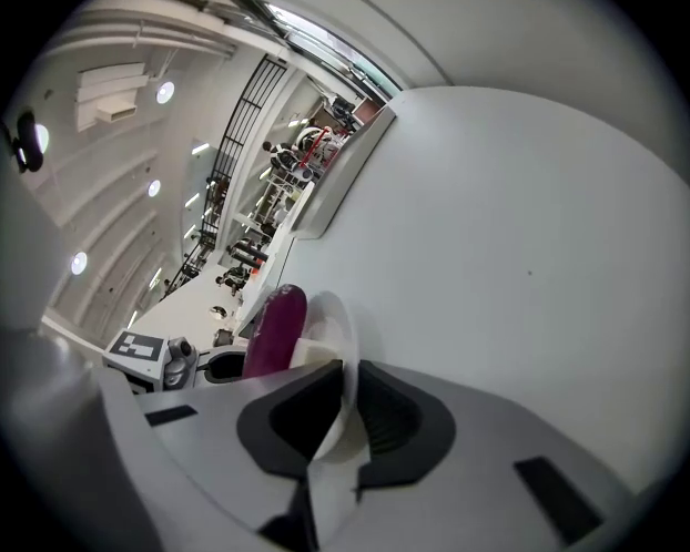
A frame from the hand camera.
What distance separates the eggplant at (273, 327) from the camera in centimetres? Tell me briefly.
Looking through the camera, the eggplant at (273, 327) is about 14.5 centimeters away.
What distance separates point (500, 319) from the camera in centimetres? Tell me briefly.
Looking through the camera, point (500, 319) is about 6.0 centimeters away.
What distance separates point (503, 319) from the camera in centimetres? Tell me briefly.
Looking through the camera, point (503, 319) is about 5.9 centimeters away.
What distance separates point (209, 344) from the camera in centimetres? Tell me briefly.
Looking through the camera, point (209, 344) is about 332.0 centimeters away.
